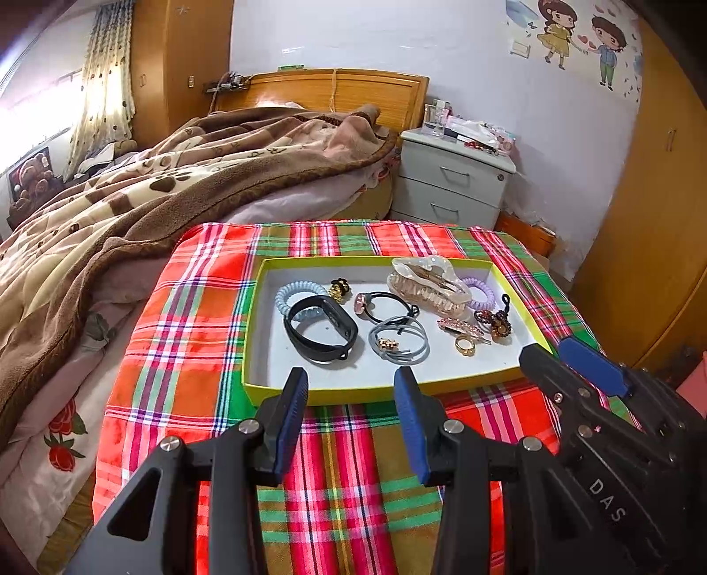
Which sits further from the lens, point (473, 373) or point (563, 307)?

point (563, 307)

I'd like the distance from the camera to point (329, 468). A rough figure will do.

17 centimeters

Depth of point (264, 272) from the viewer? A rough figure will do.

27 centimeters

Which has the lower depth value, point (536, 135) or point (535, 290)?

point (535, 290)

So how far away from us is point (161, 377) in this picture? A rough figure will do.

19 centimeters

